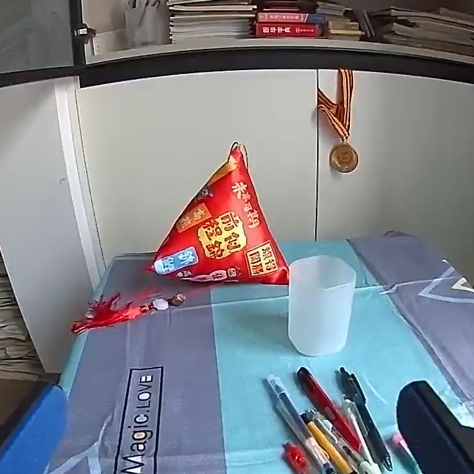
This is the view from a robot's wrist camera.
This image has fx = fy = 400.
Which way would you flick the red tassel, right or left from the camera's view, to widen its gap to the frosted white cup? Left
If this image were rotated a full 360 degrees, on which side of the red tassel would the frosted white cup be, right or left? Right
